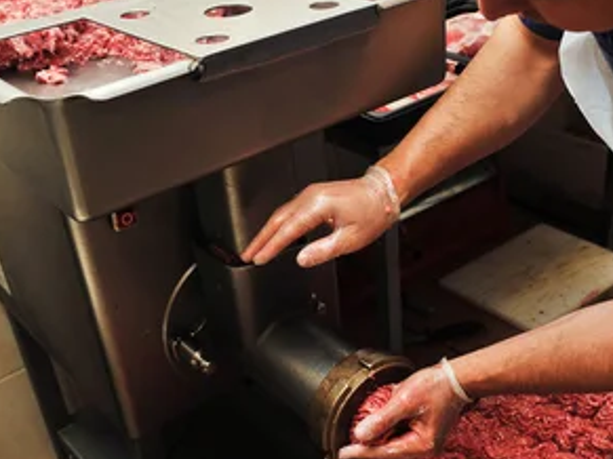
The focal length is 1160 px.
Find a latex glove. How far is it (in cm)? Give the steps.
Pixel: (333, 211)
Edges: (241, 255), (397, 192)
Span in pixels = sqrt((397 - 241)**2 + (255 - 192)**2) = 168 px
Physical span ~ 20.6 cm
Distance = focal length * physical span / span in pixels = 1160 * 20.6 / 168 = 142.2 cm
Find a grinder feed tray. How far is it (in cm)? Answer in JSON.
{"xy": [171, 114], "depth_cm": 120.2}
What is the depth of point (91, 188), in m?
1.17
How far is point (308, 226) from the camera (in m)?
1.40
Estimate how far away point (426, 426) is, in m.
1.32
